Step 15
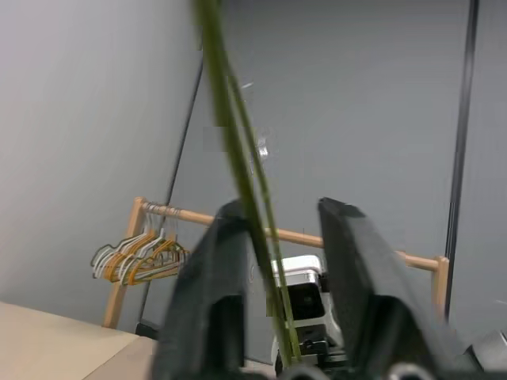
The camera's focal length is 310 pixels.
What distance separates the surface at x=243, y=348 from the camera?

roughly 0.066 m

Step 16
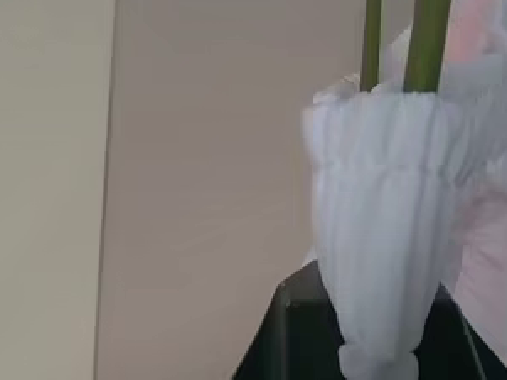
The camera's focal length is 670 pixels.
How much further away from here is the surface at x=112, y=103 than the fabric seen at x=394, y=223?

roughly 0.265 m

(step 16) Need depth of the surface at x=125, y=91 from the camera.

roughly 0.328 m

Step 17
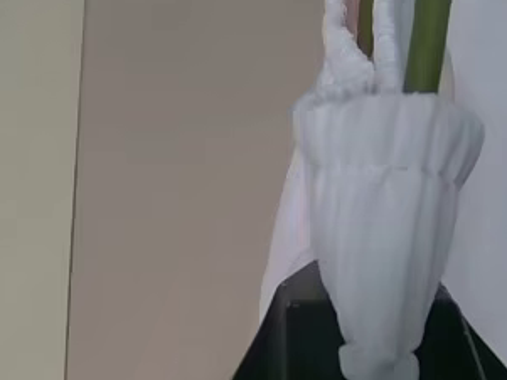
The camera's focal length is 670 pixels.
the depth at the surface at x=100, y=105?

roughly 0.347 m

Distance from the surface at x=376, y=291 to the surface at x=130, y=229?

roughly 0.245 m

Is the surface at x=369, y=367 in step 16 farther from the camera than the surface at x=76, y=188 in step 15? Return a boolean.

false

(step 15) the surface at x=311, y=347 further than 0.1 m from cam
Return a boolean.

true

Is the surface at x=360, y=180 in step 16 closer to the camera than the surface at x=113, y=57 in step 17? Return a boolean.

true

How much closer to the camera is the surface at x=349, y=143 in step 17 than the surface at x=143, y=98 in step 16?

0.255 m

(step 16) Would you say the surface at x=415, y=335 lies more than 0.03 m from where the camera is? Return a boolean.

true

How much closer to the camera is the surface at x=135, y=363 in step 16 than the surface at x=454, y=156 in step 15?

0.970 m

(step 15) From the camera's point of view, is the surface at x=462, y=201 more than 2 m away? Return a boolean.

false

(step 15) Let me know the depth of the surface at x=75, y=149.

roughly 0.880 m

